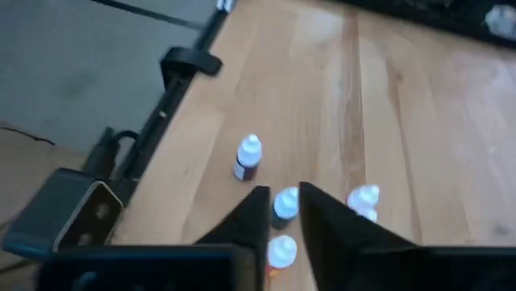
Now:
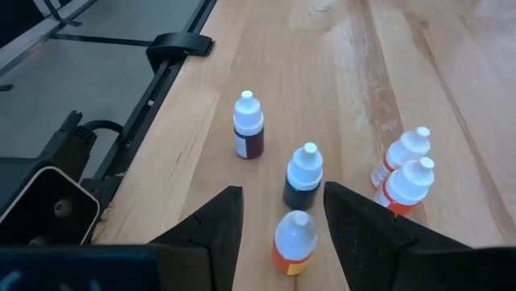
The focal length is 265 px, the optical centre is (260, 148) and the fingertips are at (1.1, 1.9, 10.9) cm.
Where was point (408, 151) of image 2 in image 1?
[362, 200]
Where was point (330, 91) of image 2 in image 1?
[315, 127]
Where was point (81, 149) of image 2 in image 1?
[111, 159]
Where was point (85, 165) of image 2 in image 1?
[111, 171]
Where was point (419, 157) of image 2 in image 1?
[369, 207]
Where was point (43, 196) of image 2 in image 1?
[91, 203]
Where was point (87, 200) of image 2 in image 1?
[116, 203]
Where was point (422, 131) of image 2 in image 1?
[374, 190]
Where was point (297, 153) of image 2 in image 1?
[284, 192]
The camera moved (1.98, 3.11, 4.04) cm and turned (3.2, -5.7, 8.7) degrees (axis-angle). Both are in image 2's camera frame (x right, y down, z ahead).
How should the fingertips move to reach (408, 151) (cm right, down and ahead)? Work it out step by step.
In image 1: (362, 200)
Lens distortion: small
Corrected for the turn = (362, 200) rotated by (-3.2, 5.7, -8.7) degrees = (403, 199)
Parallax in y = 199 - 151 = 48 px
Pixels from centre = 199 - 148 = 51 px
Depth = (focal length × move down - pixels from centre × move ahead) / parallax = (265 × 3.11 - 51 × 4.04) / 48 = (824.15 - 206.04) / 48 = 618.11 / 48 = 12.9 cm
Right of the camera = (x - centre x) × depth / focal length = (408 - 260) × 12.9 / 265 = 7.2 cm
Down from the camera = (y - centre y) × depth / focal length = (151 - 148) × 12.9 / 265 = 0.1 cm
From the fingertips = (right, down, depth) - fingertips = (7.2, 0.1, 12.9) - (1.1, 1.9, 10.9) = (6.1, -1.8, 2.0) cm
Between the fingers? no
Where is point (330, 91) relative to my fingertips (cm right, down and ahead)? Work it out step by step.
In image 1: (315, 127)
Lens distortion: small
Corrected for the turn = (315, 127) rotated by (-3.2, 5.7, -8.7) degrees = (340, 131)
Parallax in y = 131 - 91 = 40 px
Pixels from centre = 131 - 148 = -17 px
Depth = (focal length × move down - pixels from centre × move ahead) / parallax = (265 × 3.11 - (-17) × 4.04) / 40 = (824.15 - (-68.68)) / 40 = 892.83 / 40 = 22.3 cm
Right of the camera = (x - centre x) × depth / focal length = (330 - 260) × 22.3 / 265 = 5.9 cm
Down from the camera = (y - centre y) × depth / focal length = (91 - 148) × 22.3 / 265 = -4.8 cm
From the fingertips = (right, down, depth) - fingertips = (5.9, -4.8, 22.3) - (1.1, 1.9, 10.9) = (4.8, -6.7, 11.4) cm
Between the fingers? no
